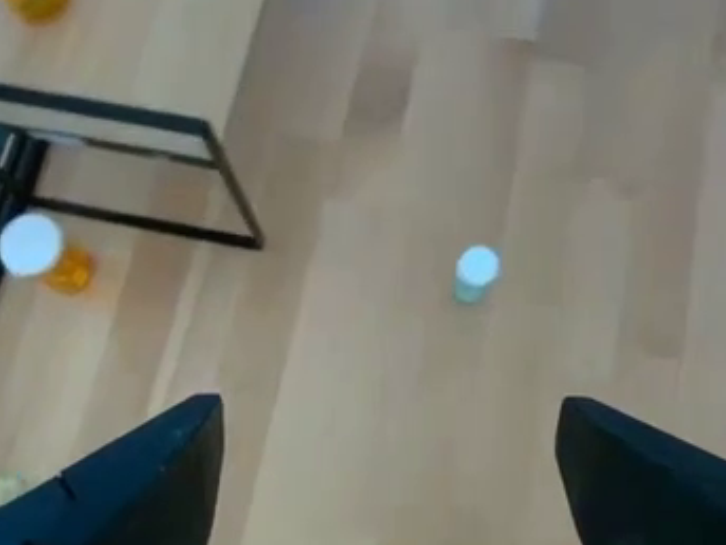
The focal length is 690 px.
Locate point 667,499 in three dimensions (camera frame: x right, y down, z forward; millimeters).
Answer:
(35, 26, 78)

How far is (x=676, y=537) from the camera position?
7.6 cm

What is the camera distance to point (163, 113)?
37.1 cm

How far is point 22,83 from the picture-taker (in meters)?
0.42

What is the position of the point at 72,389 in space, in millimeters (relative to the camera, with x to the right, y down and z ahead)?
(-221, 89, 502)

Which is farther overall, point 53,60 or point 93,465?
point 53,60

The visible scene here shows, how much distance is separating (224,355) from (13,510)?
1.479ft

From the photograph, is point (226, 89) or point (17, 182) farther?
point (17, 182)

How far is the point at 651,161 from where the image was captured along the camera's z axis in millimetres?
556

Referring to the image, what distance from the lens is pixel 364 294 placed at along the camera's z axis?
52.3cm

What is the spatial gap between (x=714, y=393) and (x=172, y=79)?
0.43m

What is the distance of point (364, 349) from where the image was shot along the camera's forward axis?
20.07 inches

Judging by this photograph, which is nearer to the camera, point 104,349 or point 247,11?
point 247,11

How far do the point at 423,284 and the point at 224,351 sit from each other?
0.16 meters

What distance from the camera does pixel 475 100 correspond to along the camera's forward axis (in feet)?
1.89

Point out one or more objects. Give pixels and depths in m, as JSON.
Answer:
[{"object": "small green bottle", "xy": [475, 271], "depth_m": 0.465}]

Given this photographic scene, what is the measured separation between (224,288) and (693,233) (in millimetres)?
361

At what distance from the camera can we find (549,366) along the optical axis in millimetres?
504
